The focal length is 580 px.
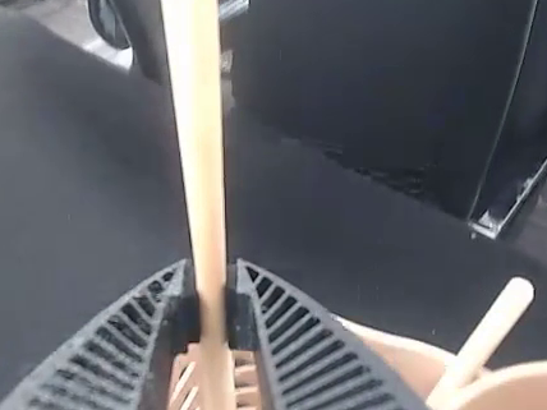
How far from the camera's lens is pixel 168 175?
1.357ft

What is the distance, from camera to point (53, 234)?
1.218 ft

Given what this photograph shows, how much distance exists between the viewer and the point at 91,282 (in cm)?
34.9

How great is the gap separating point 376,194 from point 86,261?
20.0 centimetres

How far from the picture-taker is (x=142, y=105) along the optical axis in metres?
0.464

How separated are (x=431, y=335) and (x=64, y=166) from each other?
0.271 meters

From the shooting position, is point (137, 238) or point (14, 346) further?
point (137, 238)

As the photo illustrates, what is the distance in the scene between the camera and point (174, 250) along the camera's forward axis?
36.9 centimetres

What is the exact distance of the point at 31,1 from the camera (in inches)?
76.20

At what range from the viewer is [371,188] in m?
0.415

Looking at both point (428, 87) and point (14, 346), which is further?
point (428, 87)

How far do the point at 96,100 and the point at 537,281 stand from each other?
348 millimetres

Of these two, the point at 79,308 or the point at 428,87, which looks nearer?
the point at 79,308

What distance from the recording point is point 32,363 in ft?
1.022

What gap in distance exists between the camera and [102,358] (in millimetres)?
96

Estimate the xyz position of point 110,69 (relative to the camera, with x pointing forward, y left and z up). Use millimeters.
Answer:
(493, 141, 117)

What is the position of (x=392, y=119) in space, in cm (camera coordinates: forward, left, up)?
(47.9, -9.8, 7.1)

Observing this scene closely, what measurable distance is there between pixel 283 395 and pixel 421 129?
1.333ft

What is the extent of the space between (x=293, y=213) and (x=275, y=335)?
0.292m

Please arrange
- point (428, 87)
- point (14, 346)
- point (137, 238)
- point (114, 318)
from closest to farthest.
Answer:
point (114, 318) → point (14, 346) → point (137, 238) → point (428, 87)

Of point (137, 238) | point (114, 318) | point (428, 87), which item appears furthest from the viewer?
point (428, 87)

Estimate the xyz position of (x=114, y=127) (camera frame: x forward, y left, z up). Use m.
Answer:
(0.445, 0.124, 0.061)

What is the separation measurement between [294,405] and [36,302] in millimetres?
287
